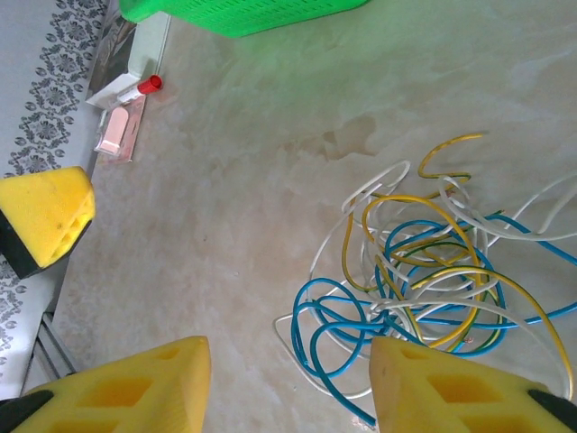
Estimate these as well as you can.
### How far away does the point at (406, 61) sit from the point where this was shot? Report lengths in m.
0.203

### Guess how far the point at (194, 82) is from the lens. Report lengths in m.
0.389

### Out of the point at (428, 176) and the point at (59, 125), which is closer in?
point at (428, 176)

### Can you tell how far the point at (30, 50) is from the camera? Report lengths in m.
0.562

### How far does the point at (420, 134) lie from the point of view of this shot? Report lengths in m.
0.187

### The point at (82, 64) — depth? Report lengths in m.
0.613

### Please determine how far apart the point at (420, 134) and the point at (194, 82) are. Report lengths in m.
0.287

